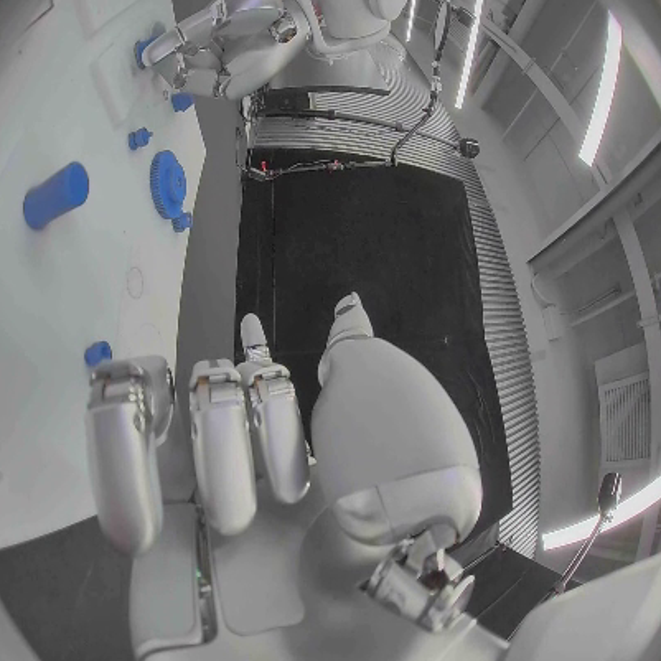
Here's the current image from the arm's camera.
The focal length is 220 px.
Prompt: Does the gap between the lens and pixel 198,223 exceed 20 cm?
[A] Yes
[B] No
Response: A

